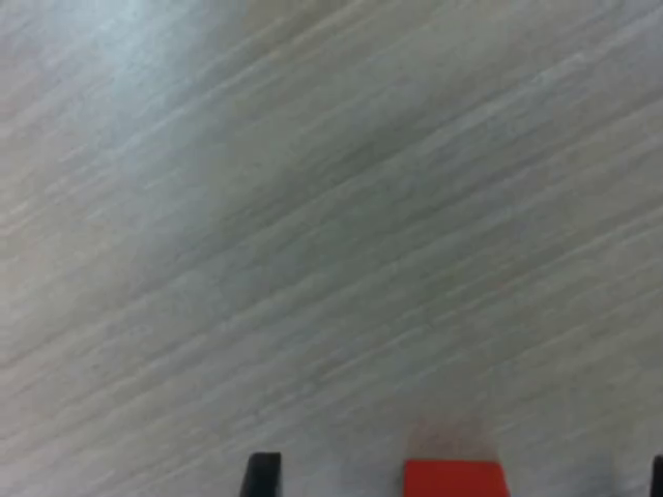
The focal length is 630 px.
The z-distance from the camera to pixel 579,223 is sixteen centimetres.
From the lens, pixel 612,106 is about fifteen centimetres away.
The depth of pixel 225,273 is seventeen centimetres.
Measured in 3D, the distance from pixel 394,355 to pixel 579,223 is six centimetres.
The depth of pixel 618,127 is fifteen centimetres.
Measured from the camera, pixel 394,355 is seventeen centimetres away.
The distance separating pixel 618,127 and pixel 225,273 is roughly ten centimetres.
